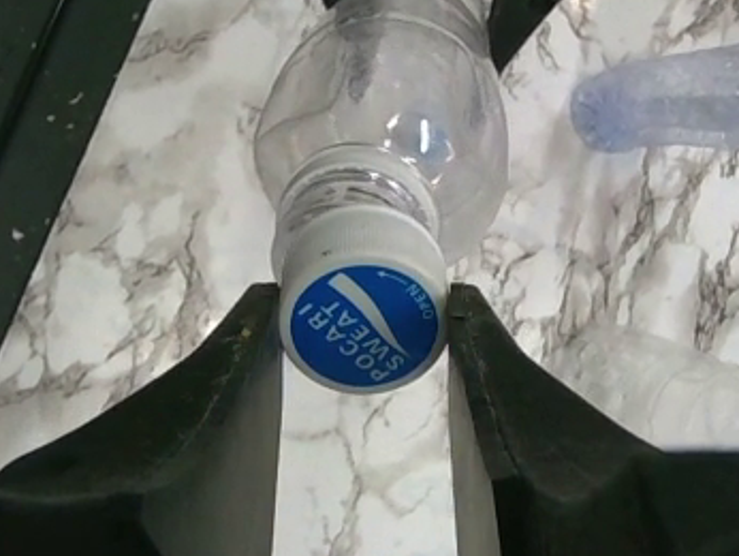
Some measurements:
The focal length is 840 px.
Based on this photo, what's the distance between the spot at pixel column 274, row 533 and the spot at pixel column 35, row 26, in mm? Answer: 356
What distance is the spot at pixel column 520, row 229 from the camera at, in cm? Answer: 47.9
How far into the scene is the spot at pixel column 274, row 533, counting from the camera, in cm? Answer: 11.3
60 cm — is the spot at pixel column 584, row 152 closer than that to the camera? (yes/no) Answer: Yes.
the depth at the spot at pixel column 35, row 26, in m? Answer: 0.397
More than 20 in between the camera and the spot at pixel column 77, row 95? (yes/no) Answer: No.
